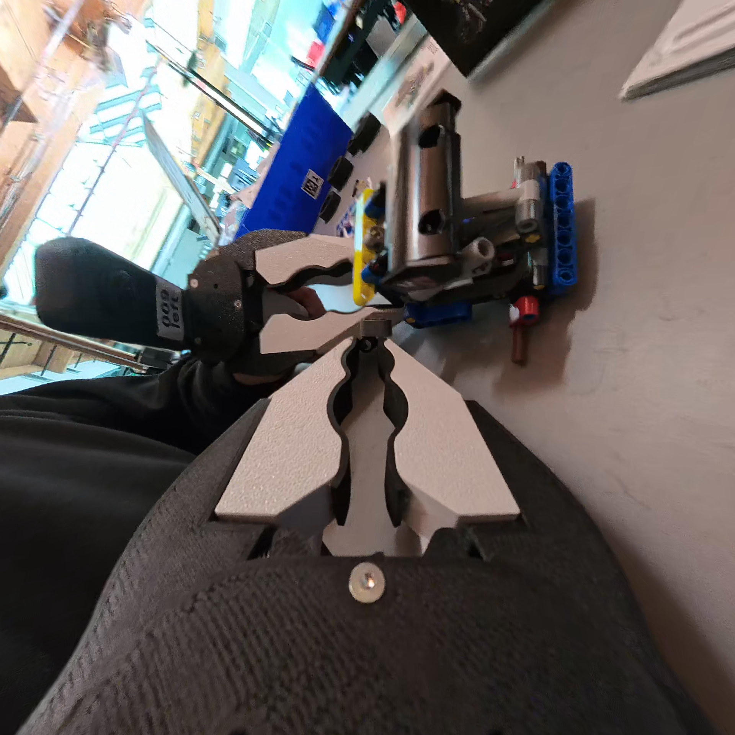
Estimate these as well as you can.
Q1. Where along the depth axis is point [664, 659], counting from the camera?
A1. roughly 70 millimetres

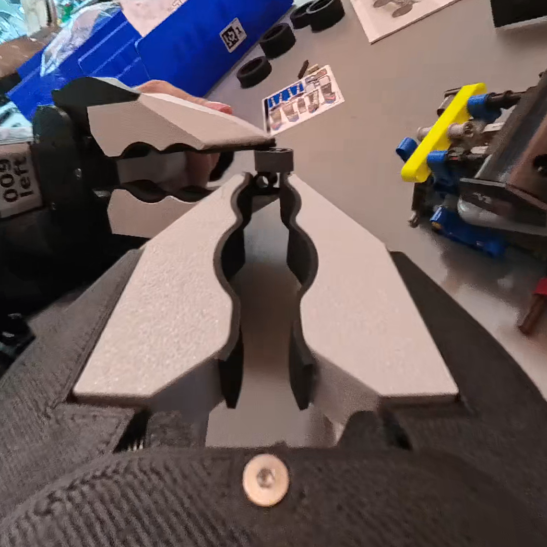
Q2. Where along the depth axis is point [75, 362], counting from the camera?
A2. roughly 71 millimetres

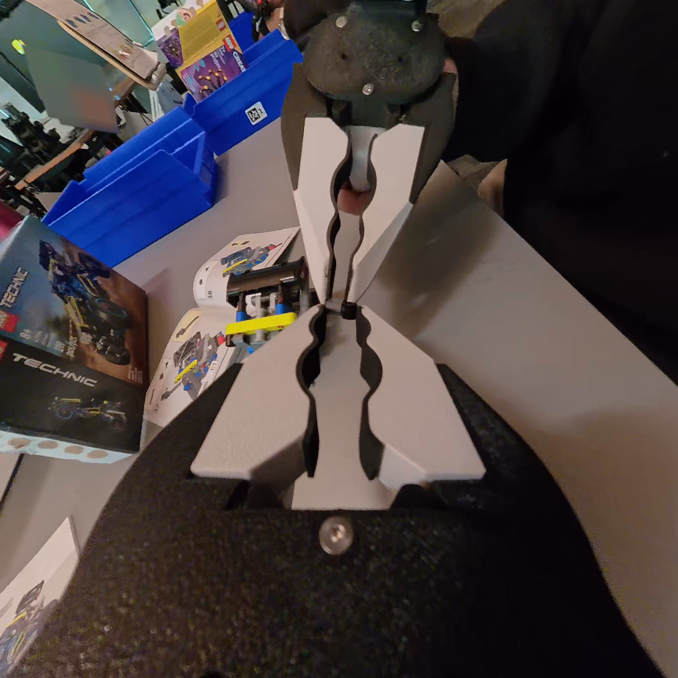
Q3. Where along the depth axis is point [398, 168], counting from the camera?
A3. roughly 148 millimetres

